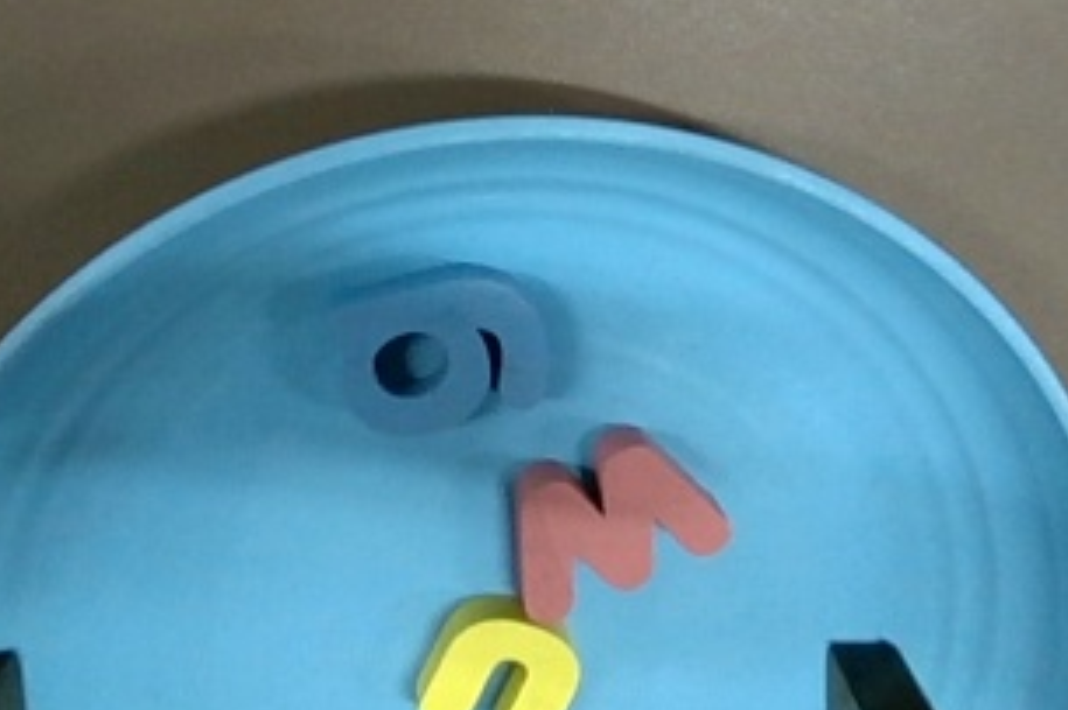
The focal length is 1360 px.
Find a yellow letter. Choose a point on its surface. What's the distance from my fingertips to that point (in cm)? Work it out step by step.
Where the fingertips would meet: pixel (429, 662), depth ≈ 16.4 cm
Yellow letter: pixel (484, 638), depth ≈ 21.9 cm
Forward = object depth − fingertip depth = 21.9 − 16.4 = 5.5 cm
Right of the fingertips ≈ 0.5 cm
Down from the fingertips ≈ 1.6 cm
Distance = √(forward² + right² + down²) = √(5.5² + 0.5² + 1.6²) = 5.7 cm
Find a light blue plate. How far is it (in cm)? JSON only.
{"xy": [148, 505], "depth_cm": 21.1}
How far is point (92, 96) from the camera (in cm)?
20.0
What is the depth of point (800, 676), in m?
0.23
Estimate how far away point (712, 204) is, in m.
0.20
